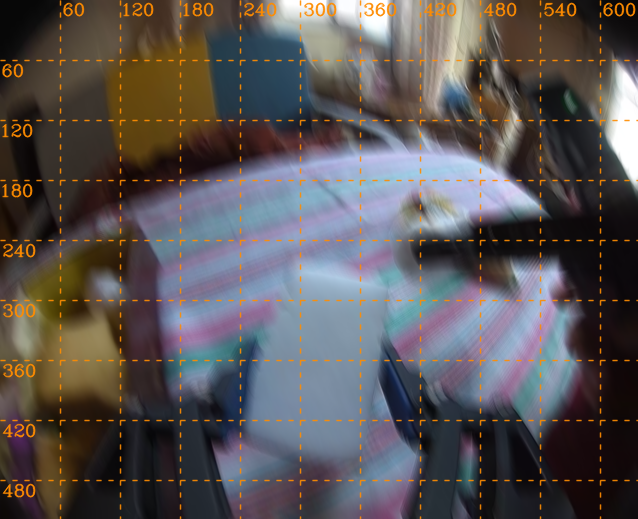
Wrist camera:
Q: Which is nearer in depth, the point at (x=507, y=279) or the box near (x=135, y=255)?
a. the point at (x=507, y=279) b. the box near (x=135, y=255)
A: b
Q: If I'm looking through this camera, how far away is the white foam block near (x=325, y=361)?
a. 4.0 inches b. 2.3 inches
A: a
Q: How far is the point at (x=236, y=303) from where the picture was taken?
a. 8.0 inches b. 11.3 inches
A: a
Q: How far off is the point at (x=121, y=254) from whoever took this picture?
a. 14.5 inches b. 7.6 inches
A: b
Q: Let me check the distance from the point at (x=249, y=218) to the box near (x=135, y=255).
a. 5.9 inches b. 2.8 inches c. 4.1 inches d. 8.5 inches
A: a
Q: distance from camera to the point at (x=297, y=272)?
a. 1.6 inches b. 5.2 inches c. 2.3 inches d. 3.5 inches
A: b
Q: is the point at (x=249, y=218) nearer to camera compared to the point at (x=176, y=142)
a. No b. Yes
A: b
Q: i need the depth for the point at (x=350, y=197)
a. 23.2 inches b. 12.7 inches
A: b
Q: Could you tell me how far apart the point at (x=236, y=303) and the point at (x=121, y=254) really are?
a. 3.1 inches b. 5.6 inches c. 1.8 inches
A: b
